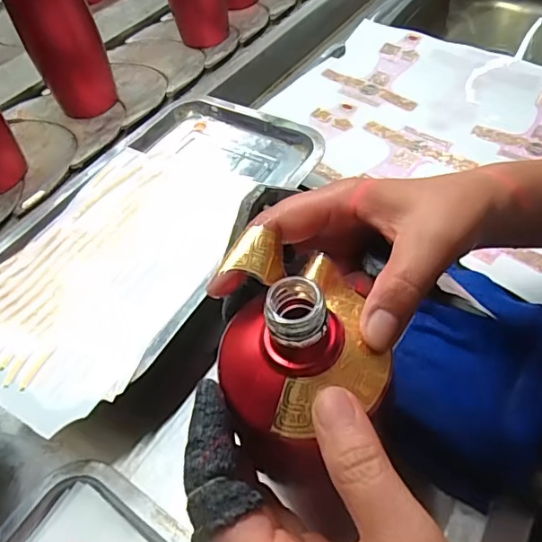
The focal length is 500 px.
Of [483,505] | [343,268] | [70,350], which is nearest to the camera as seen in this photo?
[343,268]

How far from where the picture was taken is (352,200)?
243 millimetres

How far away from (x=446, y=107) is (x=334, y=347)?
0.455m

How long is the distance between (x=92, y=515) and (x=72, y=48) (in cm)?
48.9

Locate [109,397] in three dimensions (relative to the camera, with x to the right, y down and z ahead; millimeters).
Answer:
(-107, 80, 363)

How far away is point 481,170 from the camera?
10.59 inches

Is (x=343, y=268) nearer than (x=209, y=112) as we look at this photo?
Yes

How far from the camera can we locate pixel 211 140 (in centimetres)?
52.9

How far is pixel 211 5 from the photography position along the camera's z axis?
0.693 metres

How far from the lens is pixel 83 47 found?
1.904 ft

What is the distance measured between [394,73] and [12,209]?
0.482 meters

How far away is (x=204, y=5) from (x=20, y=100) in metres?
0.287

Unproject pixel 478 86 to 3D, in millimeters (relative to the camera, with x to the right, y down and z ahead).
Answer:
(254, -226, 568)

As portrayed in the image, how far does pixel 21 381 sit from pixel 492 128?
51.2 centimetres

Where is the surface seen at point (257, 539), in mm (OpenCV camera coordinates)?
(-4, 91, 195)

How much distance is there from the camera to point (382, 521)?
0.596 ft

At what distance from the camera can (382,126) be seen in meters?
0.563

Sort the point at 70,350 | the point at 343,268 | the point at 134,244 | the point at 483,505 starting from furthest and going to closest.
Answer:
the point at 134,244, the point at 70,350, the point at 483,505, the point at 343,268

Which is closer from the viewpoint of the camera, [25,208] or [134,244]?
[134,244]

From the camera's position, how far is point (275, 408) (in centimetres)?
21.7

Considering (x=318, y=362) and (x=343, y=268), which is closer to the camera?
(x=318, y=362)

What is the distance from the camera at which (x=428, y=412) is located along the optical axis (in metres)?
0.342

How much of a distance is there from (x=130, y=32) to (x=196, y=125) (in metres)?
0.323
